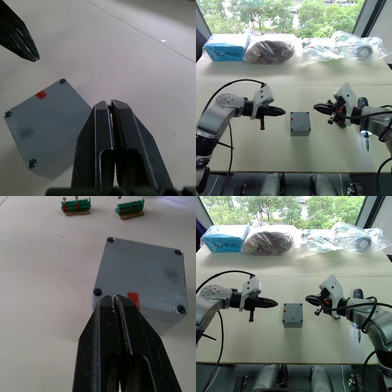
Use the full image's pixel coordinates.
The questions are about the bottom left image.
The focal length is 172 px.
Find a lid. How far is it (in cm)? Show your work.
Position in the image: (142, 276)
Opposite edges: (99, 268), (185, 284)
Size in the image = √((185 − 99)² + (284 − 268)²) = 87 px
Actual size ≈ 7.1 cm
Distance = focal length × actual size ÷ size in the image = 172 × 7.1 ÷ 87 = 14.0 cm
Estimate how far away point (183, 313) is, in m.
0.12
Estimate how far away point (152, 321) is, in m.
0.14
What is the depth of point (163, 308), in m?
0.12
